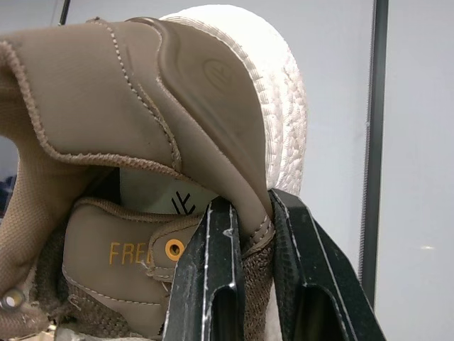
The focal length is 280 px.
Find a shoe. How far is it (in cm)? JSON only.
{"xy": [137, 120], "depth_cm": 7.3}
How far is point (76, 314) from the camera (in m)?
0.099
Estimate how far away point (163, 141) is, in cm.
7.4
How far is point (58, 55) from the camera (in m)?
0.067
